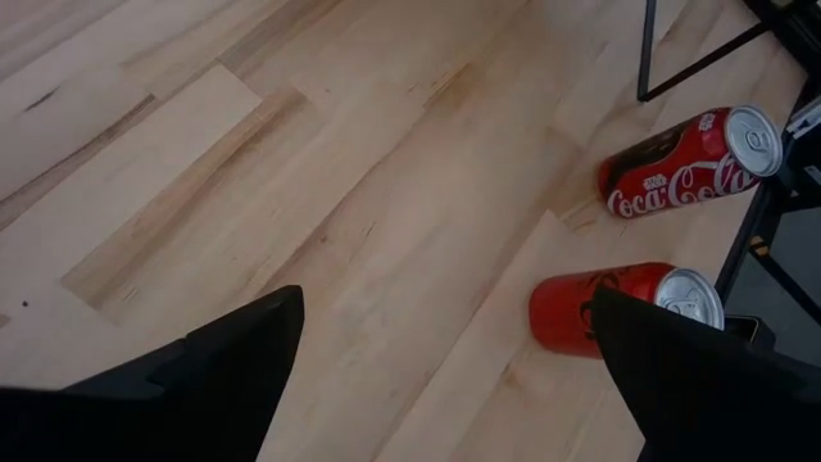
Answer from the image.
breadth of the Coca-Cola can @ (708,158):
6.0cm.
